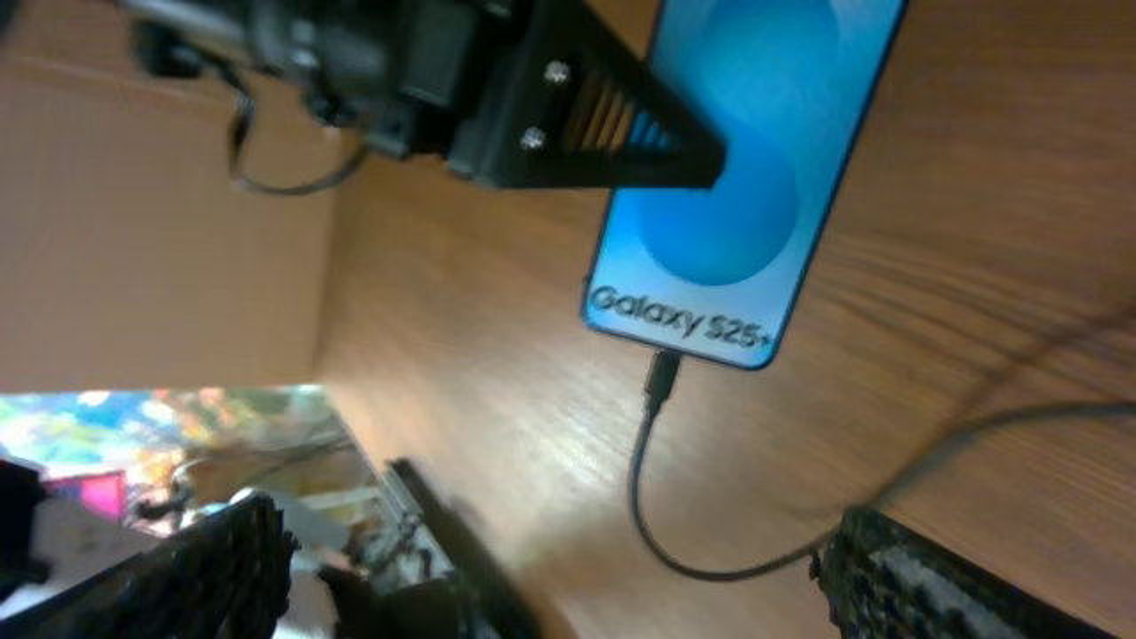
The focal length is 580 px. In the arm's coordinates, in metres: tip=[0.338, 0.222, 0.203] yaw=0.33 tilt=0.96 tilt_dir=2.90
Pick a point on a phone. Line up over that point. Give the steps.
Phone: pixel (771, 63)
Going straight down, the gripper lands at: (969, 418)
Gap right in the picture ≈ -0.028 m
Gap up in the picture ≈ 0.124 m
Picture right, in the arm's axes = (cos(yaw), sin(yaw)) = (cos(0.33), sin(0.33)) = (0.946, 0.324)
Picture up, in the arm's axes = (-sin(yaw), cos(yaw)) = (-0.324, 0.946)
Move = gap right * picture right + gap up * picture up = -0.028 * (0.946, 0.324) + 0.124 * (-0.324, 0.946) = (-0.067, 0.108) m
Goal = tip + move = (0.338, 0.222) + (-0.067, 0.108) = (0.271, 0.330) m
Distance to move = sqrt((-0.067)^2 + 0.108^2) = 0.127 m
Lined up already (within 0.02 m)? 0.127 >= 0.02, so no
